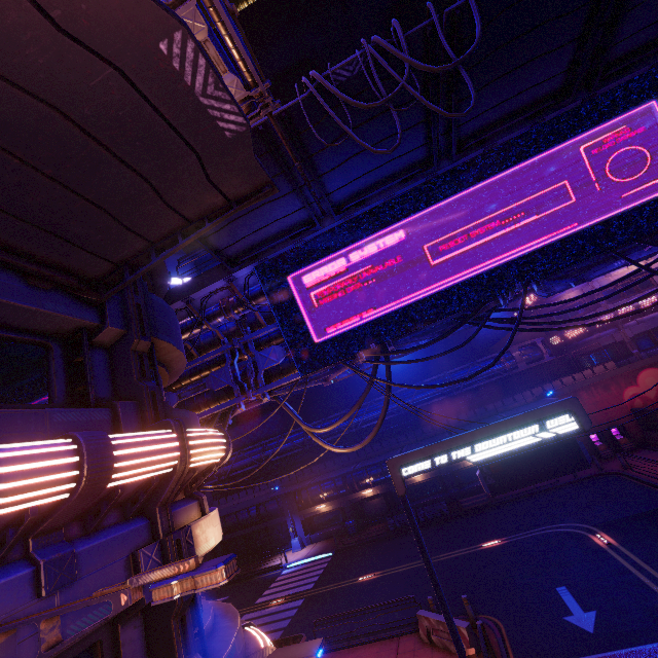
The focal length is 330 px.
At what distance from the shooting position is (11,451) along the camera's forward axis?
3635 mm

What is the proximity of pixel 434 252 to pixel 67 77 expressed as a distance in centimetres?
964

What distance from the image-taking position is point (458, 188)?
34.7 ft

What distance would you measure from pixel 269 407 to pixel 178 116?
39156 millimetres

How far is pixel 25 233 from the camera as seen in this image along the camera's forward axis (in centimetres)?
498

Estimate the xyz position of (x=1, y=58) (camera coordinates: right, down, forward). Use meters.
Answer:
(-3.22, -2.66, 3.23)

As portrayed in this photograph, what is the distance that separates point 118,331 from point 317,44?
71.3 metres

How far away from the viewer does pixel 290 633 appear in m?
17.6

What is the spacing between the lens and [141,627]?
17.4 ft

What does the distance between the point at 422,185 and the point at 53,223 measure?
31.9 ft

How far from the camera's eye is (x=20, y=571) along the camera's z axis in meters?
3.93

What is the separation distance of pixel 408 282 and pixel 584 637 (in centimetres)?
1303

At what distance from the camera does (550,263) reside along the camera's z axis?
1025 centimetres

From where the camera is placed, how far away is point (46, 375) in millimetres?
5801

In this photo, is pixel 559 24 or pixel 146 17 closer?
pixel 146 17

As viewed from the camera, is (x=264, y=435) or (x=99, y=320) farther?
(x=264, y=435)

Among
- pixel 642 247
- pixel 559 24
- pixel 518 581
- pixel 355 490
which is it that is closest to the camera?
pixel 559 24

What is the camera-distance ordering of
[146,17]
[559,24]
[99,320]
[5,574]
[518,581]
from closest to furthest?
[146,17]
[5,574]
[99,320]
[559,24]
[518,581]

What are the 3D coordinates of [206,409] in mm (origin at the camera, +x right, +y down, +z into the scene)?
(-5071, 3331, 13578)

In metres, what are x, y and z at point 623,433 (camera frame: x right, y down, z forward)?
(23.54, 8.34, 26.30)

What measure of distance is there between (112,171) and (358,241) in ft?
25.5

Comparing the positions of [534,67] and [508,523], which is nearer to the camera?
[534,67]

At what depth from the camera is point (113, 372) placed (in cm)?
668
